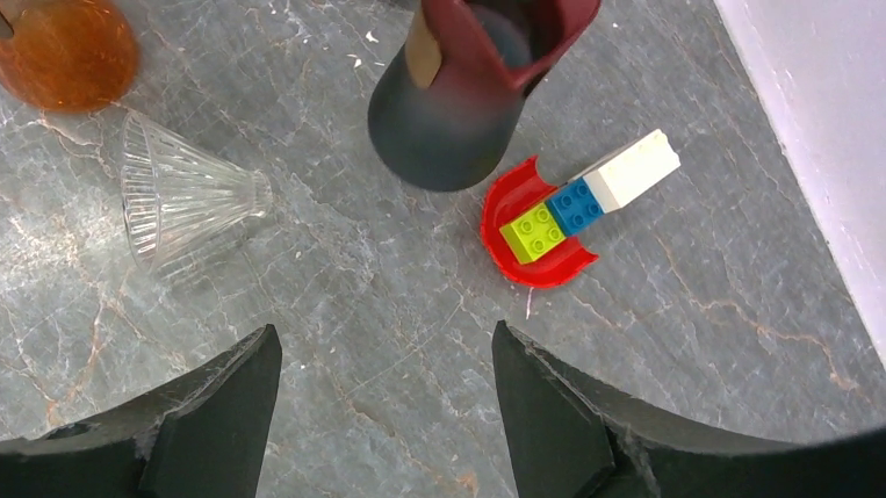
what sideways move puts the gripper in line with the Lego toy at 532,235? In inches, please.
Roughly 4.0in to the right.
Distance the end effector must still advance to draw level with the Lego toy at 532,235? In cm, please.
Around 17.0cm forward.
